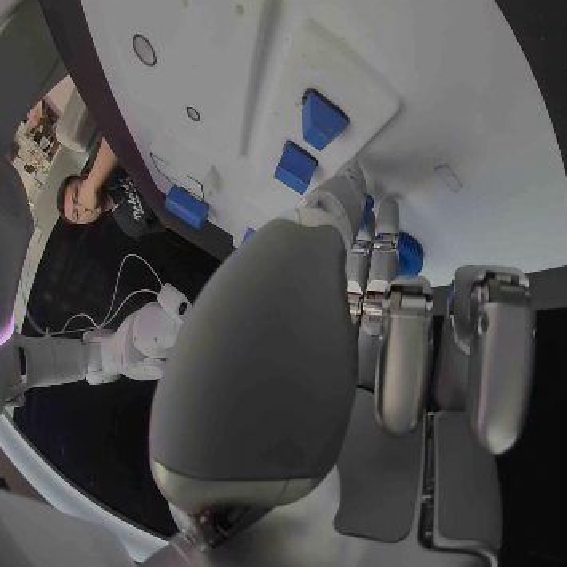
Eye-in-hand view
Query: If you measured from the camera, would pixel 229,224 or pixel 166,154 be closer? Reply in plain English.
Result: That would be pixel 166,154.
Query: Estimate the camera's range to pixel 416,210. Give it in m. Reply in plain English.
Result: 0.125 m.
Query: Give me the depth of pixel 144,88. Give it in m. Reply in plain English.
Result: Depth: 0.126 m.
